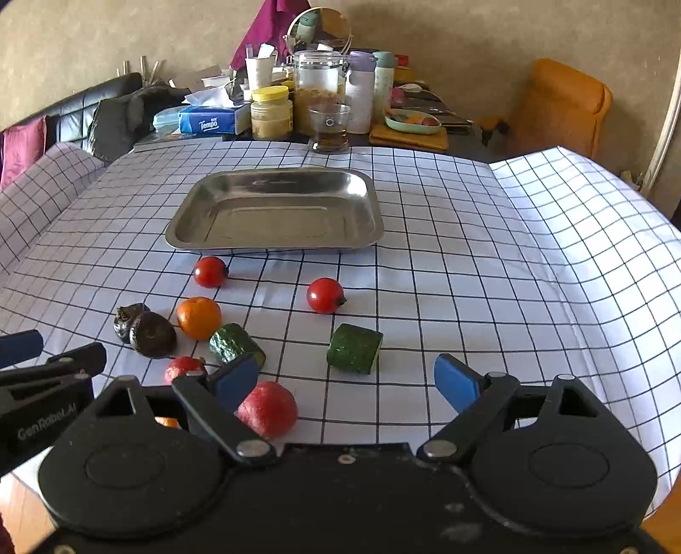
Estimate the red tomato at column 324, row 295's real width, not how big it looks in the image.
The red tomato at column 324, row 295 is roughly 3.4 centimeters across.
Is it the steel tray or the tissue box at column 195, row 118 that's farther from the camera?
Of the steel tray and the tissue box at column 195, row 118, the one sitting further away is the tissue box.
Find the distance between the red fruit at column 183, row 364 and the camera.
From the lens, the red fruit at column 183, row 364 is about 21.3 centimeters away.
